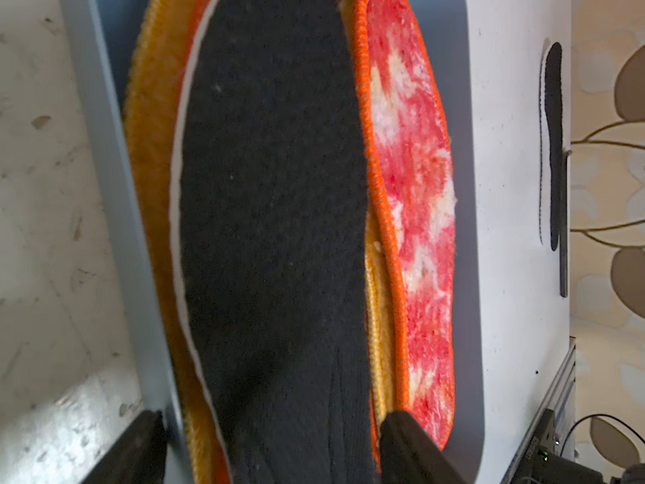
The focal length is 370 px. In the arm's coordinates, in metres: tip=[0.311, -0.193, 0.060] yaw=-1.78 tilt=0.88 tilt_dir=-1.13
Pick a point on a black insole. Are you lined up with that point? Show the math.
Black insole: at (272, 181)
Going straight down, the gripper lands at: (184, 375)
Gap right in the image ~ -0.001 m
Gap up in the image ~ 0.060 m
Image right, in the arm's axes = (cos(yaw), sin(yaw)) = (cos(-1.78), sin(-1.78)) = (-0.208, -0.978)
Image up, in the arm's axes = (-sin(yaw), cos(yaw)) = (0.978, -0.208)
Move = gap right * image right + gap up * image up = -0.001 * (-0.208, -0.978) + 0.060 * (0.978, -0.208) = (0.059, -0.012) m
New position = tip + move = (0.311, -0.193) + (0.059, -0.012) = (0.370, -0.205) m
Length of the move = sqrt(0.059**2 + (-0.012)**2) = 0.060 m
Lined up (within 0.02 m)? 0.060 >= 0.02, so no
